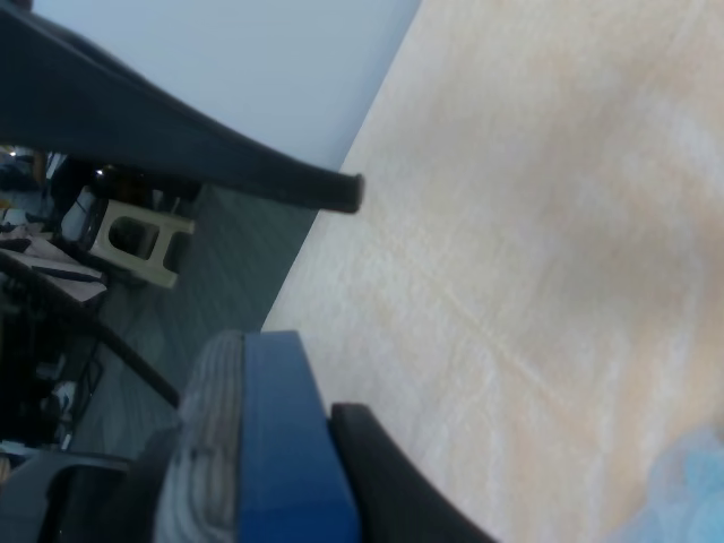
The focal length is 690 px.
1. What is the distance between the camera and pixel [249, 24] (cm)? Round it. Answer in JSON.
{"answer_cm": 78}
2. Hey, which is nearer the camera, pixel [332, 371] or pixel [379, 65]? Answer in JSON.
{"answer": "pixel [332, 371]"}
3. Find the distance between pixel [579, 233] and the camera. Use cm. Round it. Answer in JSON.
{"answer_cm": 44}
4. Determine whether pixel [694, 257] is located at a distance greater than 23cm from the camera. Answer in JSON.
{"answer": true}
